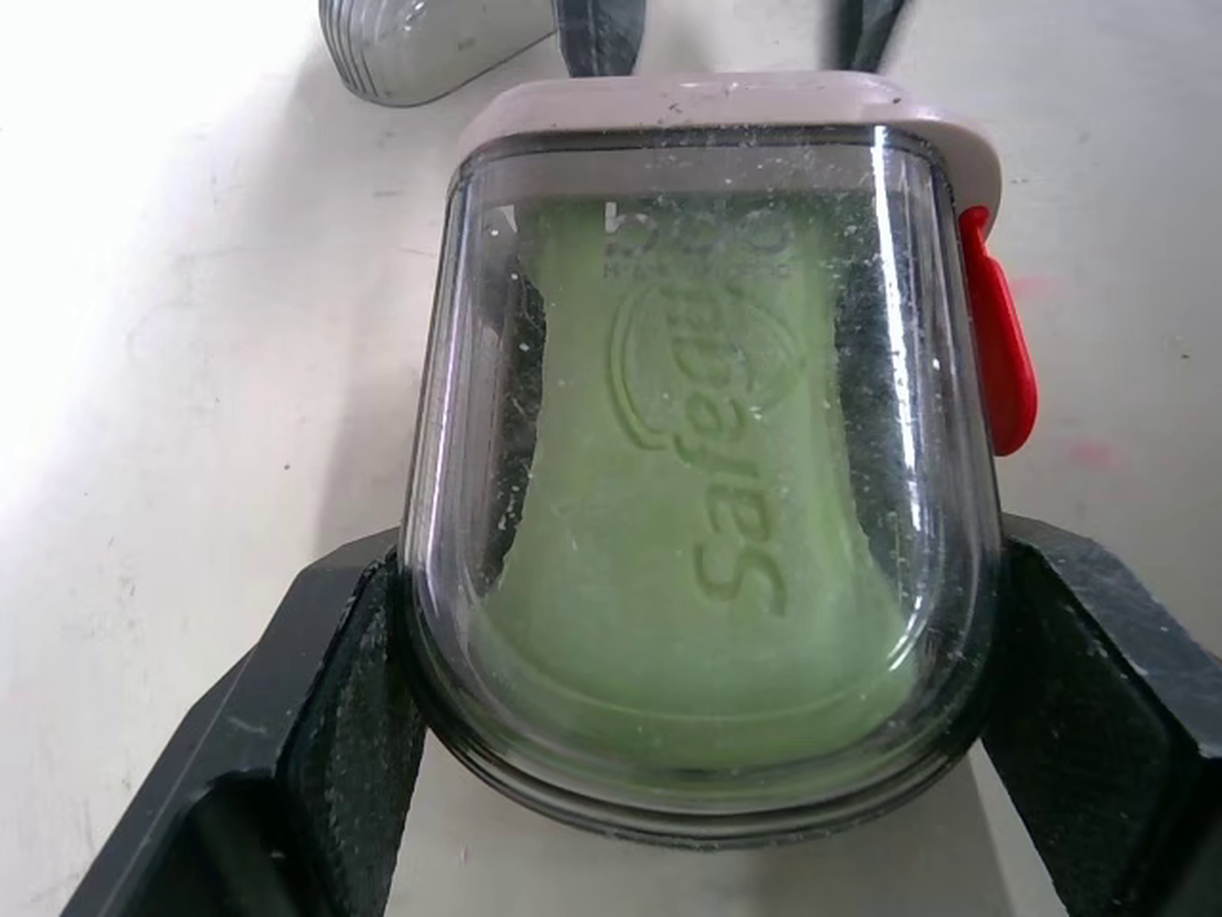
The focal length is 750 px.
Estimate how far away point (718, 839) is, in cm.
6.9
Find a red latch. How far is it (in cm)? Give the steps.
Pixel: (1012, 400)
Edge pixels: (979, 206), (1019, 445)
Size in pixels = √((1019 - 979)² + (445 - 206)²) = 242 px
Actual size ≈ 3.2 cm
Depth = focal length × actual size / size in pixels = 750 × 3.2 / 242 = 9.9 cm
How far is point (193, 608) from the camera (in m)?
0.121
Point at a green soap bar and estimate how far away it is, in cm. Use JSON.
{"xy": [690, 610], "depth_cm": 7.3}
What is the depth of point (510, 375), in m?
0.084
